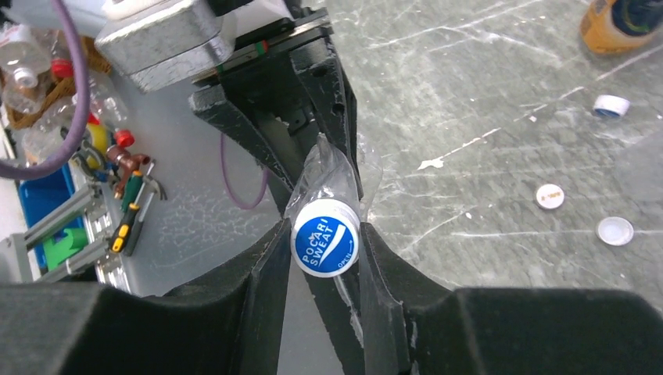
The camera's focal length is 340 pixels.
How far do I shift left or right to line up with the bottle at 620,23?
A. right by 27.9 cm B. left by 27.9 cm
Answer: A
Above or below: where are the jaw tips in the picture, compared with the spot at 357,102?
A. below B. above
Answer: A
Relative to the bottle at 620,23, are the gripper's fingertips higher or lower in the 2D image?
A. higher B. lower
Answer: B
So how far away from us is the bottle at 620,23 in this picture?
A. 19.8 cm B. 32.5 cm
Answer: B
